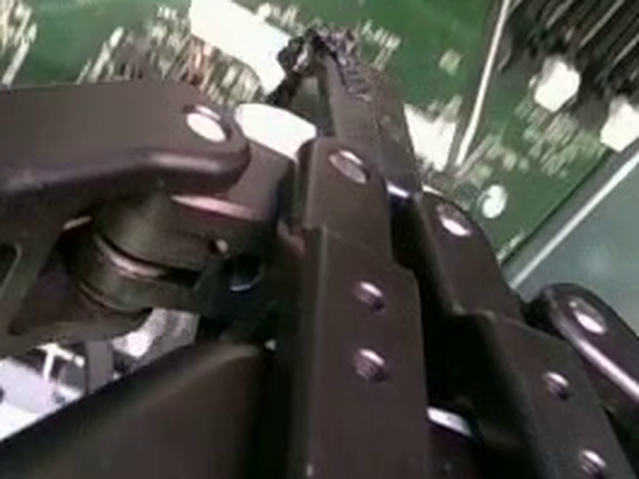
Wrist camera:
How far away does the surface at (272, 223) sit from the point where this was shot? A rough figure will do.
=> 12 centimetres
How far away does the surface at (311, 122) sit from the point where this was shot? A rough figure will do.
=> 15 centimetres
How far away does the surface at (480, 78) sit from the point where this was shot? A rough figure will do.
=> 24 centimetres
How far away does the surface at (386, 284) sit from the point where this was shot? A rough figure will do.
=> 10 centimetres
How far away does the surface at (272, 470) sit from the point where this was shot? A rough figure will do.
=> 7 centimetres
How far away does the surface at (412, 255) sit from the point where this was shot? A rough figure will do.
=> 12 centimetres
